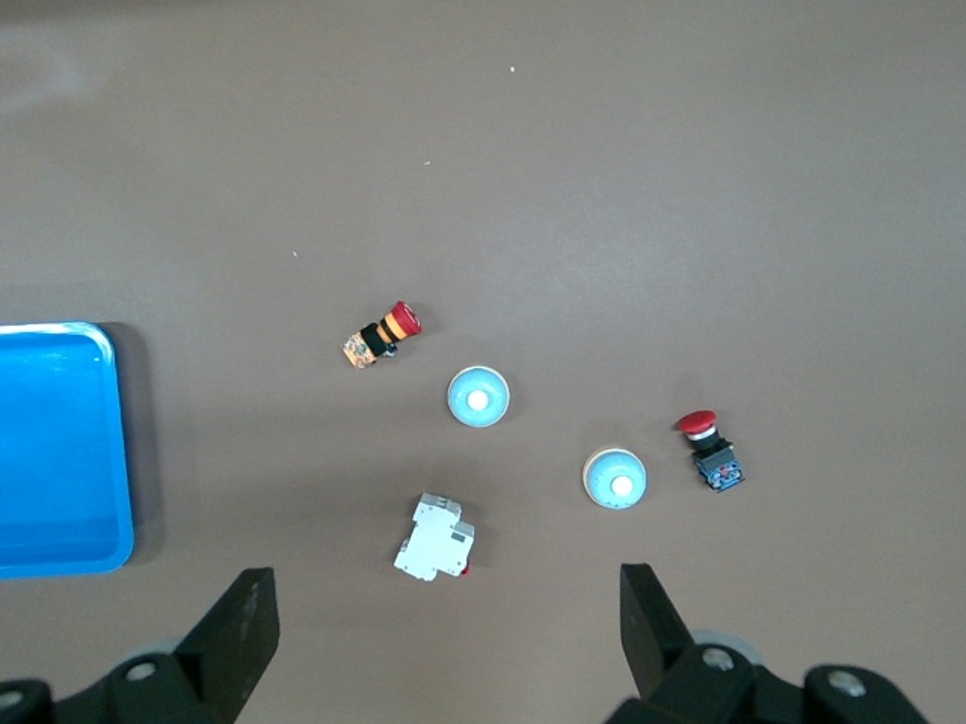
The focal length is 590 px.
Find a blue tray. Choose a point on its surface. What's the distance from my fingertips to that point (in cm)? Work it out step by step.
Where the fingertips would meet: pixel (447, 577), depth ~ 16.4 cm
Blue tray: pixel (65, 496), depth ~ 62.6 cm
Ahead = object depth - fingertip depth = 62.6 - 16.4 = 46.2 cm
Right of the fingertips ~ -44.4 cm
Down from the fingertips ~ 8.4 cm
Distance = sqrt(ahead**2 + right**2 + down**2) = sqrt(46.2**2 + (-44.4)**2 + 8.4**2) = 64.6 cm
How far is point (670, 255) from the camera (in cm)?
60.1
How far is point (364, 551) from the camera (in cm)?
63.0
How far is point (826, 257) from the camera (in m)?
0.598
